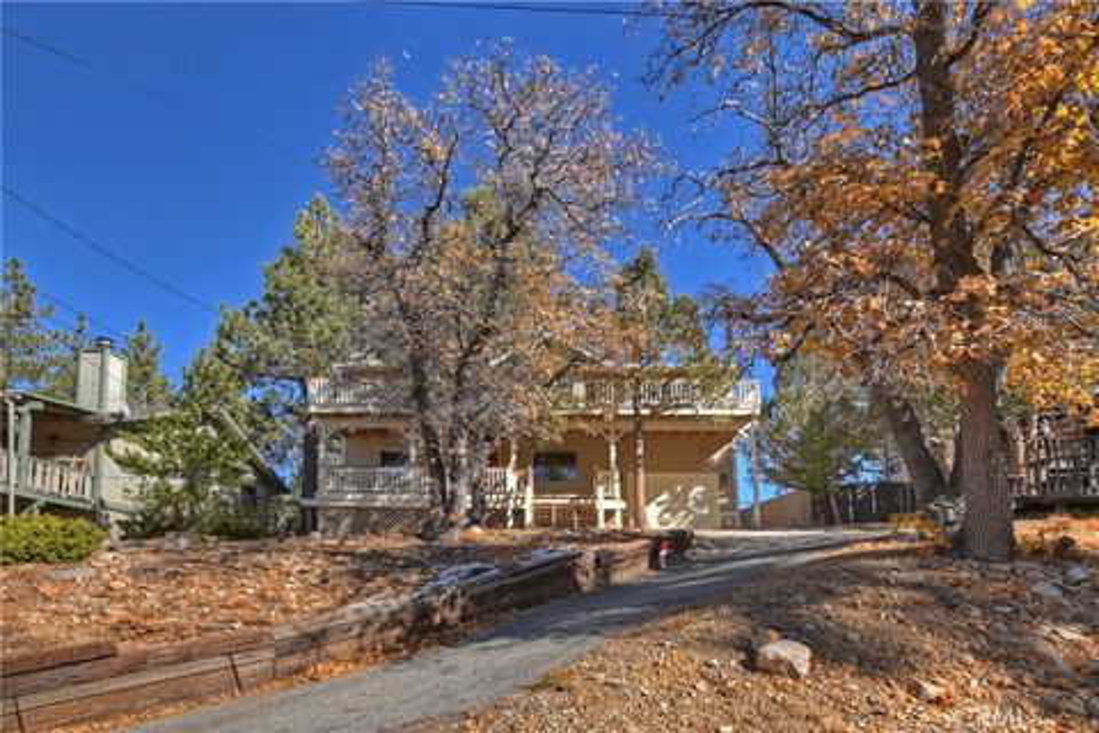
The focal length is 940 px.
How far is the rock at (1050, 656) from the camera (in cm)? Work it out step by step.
Edges: (1029, 635), (1067, 673)
Physical size ≈ 38.6 cm
Size in the image = √((1067 - 1029)² + (673 - 635)²) = 54 px
Distance from the camera = focal length · physical size / size in the image = 940 · 38.6 / 54 = 671.9 cm
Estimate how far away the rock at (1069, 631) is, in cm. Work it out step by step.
Edges: (1043, 630), (1089, 636)
Physical size ≈ 34.9 cm
Size in the image = √((1089 - 1043)² + (636 - 630)²) = 46 px
Distance from the camera = focal length · physical size / size in the image = 940 · 34.9 / 46 = 713.2 cm
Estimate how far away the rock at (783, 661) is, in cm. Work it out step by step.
Edges: (755, 650), (811, 662)
Physical size ≈ 37.2 cm
Size in the image = √((811 - 755)² + (662 - 650)²) = 57 px
Distance from the camera = focal length · physical size / size in the image = 940 · 37.2 / 57 = 613.5 cm
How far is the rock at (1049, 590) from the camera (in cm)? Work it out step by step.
Edges: (1031, 586), (1063, 596)
Physical size ≈ 27.8 cm
Size in the image = √((1063 - 1031)² + (596 - 586)²) = 34 px
Distance from the camera = focal length · physical size / size in the image = 940 · 27.8 / 34 = 768.6 cm
